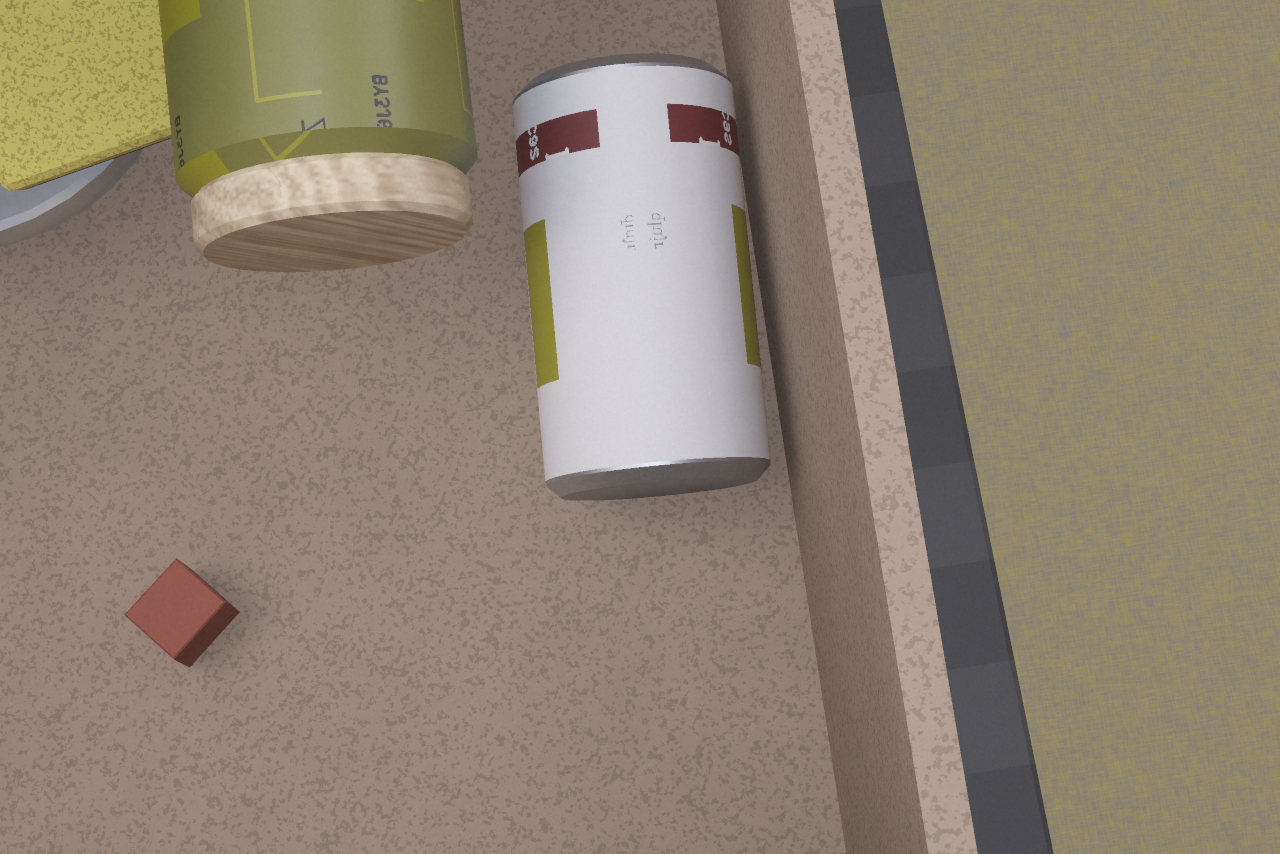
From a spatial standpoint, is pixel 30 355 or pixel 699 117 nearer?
pixel 699 117

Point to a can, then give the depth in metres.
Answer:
(639, 279), 0.533 metres

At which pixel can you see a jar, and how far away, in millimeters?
(320, 129), 472 millimeters

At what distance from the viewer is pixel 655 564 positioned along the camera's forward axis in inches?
23.12

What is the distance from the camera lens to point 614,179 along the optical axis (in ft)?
1.76

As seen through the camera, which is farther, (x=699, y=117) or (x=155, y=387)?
(x=155, y=387)

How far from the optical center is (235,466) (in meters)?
0.59

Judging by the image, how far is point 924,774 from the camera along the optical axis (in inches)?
16.02

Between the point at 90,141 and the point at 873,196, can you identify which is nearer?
the point at 90,141

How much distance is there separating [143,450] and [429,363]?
9.3 cm

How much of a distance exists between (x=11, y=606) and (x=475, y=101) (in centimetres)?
21.6

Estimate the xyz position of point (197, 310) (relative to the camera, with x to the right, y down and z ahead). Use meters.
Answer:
(-0.140, -0.037, 0.608)

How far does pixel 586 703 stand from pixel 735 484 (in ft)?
0.26

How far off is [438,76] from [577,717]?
0.20 m

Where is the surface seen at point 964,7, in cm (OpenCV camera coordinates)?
(27.0, -34.9, 159.5)

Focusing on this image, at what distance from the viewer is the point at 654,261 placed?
0.53 meters

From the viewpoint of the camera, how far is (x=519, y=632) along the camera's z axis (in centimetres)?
58.2

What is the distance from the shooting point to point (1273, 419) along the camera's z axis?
4.949ft

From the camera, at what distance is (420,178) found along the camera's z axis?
1.591 ft
